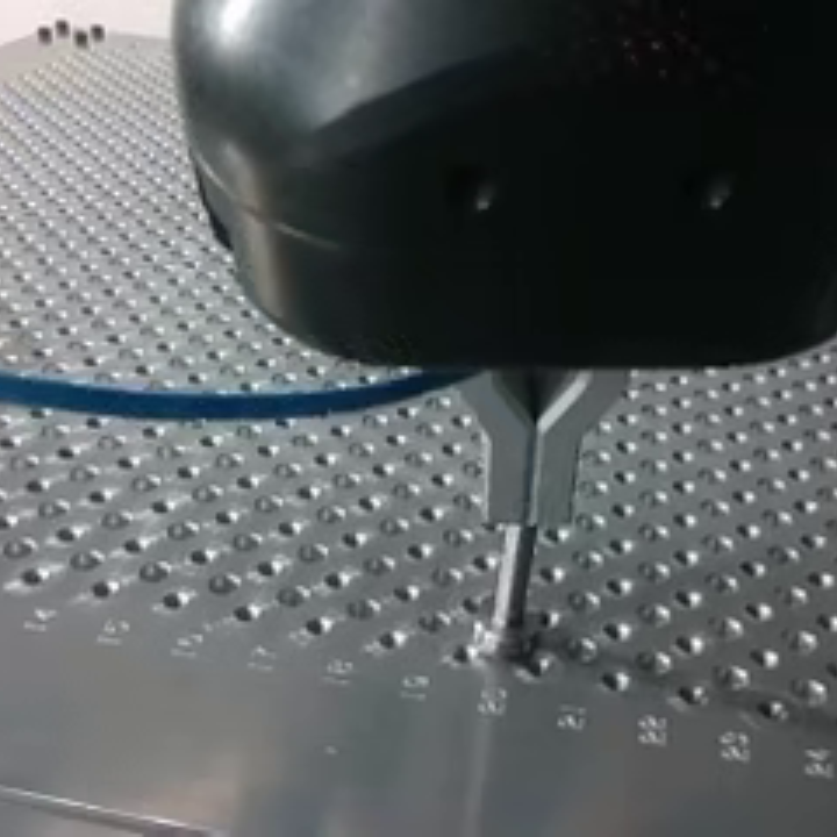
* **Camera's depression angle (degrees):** 30
